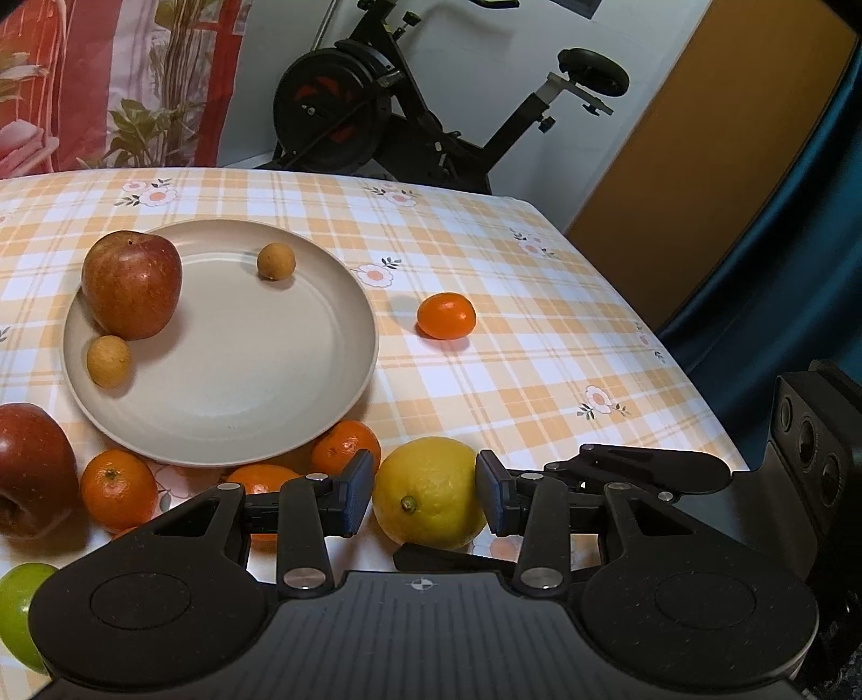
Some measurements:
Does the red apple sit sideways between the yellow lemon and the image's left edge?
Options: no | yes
yes

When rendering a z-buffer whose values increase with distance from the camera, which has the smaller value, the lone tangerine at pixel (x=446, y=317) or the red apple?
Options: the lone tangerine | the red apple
the red apple

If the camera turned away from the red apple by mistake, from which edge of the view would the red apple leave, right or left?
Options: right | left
left

